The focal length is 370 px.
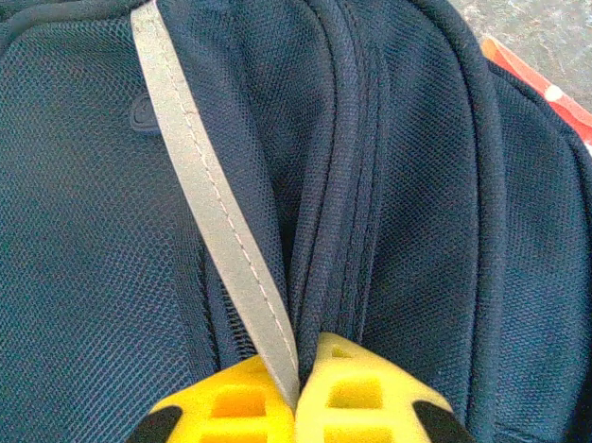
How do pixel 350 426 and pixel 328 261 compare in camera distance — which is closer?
pixel 350 426

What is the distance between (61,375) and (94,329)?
1.6 cm

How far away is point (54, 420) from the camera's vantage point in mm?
104

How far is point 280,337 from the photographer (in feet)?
0.251

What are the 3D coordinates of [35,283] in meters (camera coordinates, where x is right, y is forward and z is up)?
(-0.078, 0.110, -0.019)

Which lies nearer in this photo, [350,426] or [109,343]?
[350,426]

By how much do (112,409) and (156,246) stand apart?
4.7 centimetres

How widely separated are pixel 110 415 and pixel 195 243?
0.053m

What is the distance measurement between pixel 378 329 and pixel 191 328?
0.053 metres

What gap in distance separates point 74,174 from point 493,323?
12.4 centimetres

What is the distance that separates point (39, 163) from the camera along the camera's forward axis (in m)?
0.110

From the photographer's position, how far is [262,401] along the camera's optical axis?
0.069m

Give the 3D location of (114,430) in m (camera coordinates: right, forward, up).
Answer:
(-0.050, 0.101, -0.058)

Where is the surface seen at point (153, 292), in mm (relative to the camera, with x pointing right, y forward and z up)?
(-40, 105, -20)

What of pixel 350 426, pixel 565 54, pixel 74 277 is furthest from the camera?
pixel 565 54

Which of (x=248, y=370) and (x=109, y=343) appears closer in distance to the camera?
(x=248, y=370)

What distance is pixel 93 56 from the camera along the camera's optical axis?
10.9 cm

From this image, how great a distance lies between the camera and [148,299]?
10.5cm

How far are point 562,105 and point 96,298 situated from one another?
42.0 cm

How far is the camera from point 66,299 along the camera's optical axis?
0.107m

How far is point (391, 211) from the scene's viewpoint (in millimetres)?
111

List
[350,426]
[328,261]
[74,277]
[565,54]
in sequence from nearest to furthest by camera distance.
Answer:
1. [350,426]
2. [328,261]
3. [74,277]
4. [565,54]

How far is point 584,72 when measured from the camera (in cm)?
36.1
